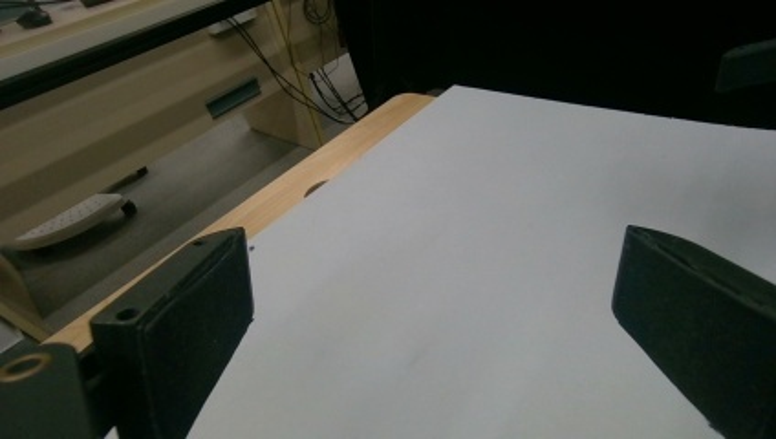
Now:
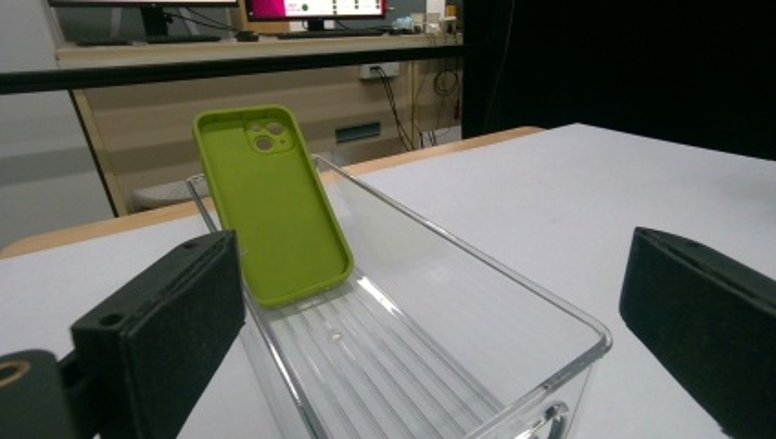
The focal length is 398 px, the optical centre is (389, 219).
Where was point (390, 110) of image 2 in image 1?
[261, 62]
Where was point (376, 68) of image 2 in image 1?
[225, 16]
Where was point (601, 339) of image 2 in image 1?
out of view
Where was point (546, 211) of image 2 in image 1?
[408, 329]
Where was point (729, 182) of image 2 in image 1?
[630, 182]
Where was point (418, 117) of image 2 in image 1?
[298, 59]
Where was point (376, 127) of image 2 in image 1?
[253, 85]
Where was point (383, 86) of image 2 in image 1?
[241, 37]
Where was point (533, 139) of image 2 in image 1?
[401, 137]
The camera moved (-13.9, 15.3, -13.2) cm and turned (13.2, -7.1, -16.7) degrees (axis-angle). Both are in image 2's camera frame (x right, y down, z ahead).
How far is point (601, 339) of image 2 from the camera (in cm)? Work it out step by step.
Same point in image 1: out of view, so can't triangulate
Estimated depth ~ 12.8 cm
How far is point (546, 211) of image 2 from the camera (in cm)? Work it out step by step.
Same point in image 1: (408, 329)
Lens distortion: small
With the camera's turn undone = (408, 329) rotated by (-13.2, 7.1, 16.7) degrees = (411, 445)
Disparity in y = 445 - 211 = 234 px
Pixels from centre = 445 - 219 = 226 px
Depth = (focal length * move down - pixels from centre * move ahead) / disparity = (398 * 15.3 - 226 * (-13.2)) / 234 = (6089.4 - (-2983.2)) / 234 = 9072.6 / 234 = 38.8 cm
